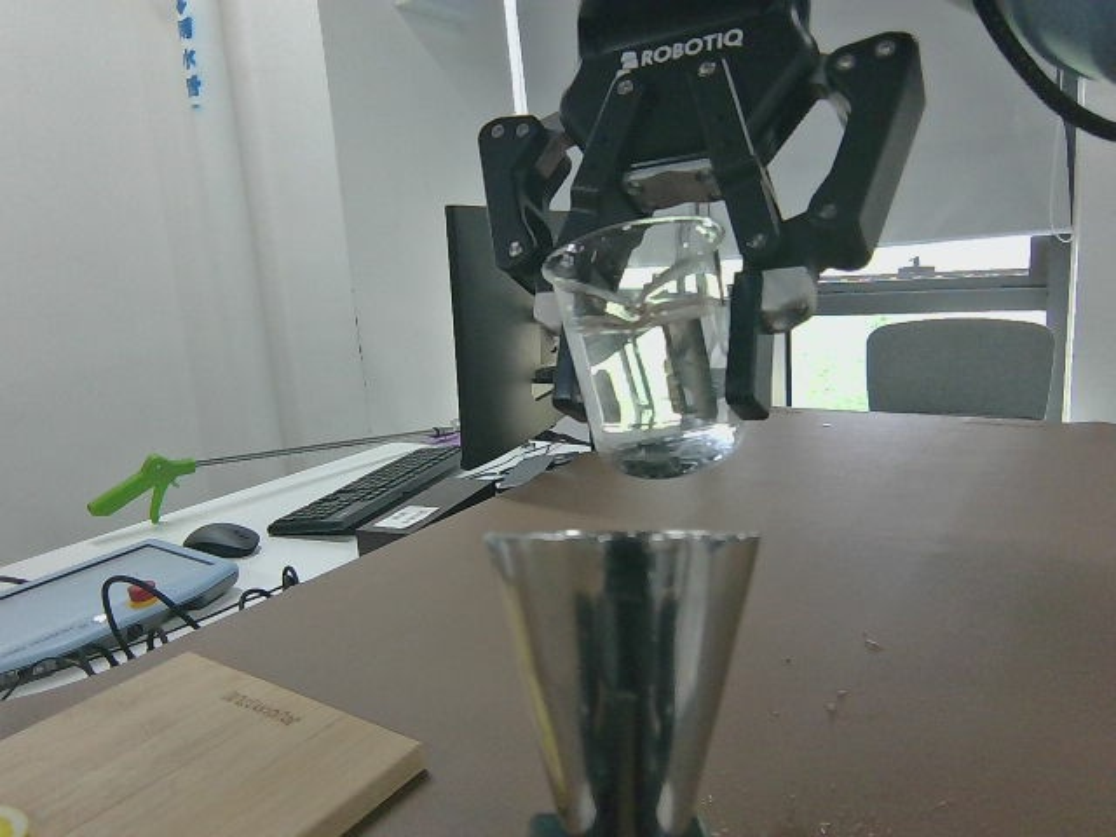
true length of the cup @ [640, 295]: 7.0 centimetres
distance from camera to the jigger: 11.4 centimetres
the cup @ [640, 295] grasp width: 4.4 centimetres
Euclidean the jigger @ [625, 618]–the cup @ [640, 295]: 12.2 centimetres
